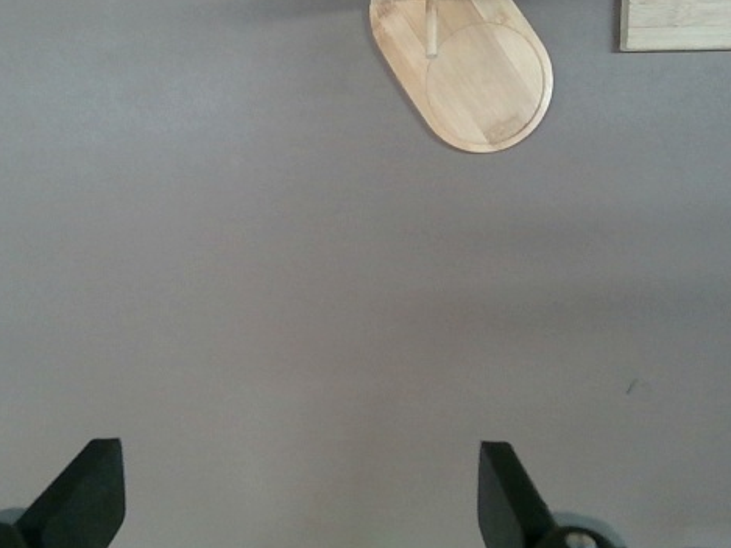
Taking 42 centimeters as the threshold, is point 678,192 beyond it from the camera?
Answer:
Yes.
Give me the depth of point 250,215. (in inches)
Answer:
It's roughly 24.8 inches from the lens.
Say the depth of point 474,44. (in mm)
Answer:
Estimated at 595 millimeters.
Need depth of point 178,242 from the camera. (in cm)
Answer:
Its depth is about 63.2 centimeters.
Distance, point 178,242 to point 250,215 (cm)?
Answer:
Around 8.2 centimeters.
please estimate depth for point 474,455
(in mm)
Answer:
Looks like 695 millimeters.
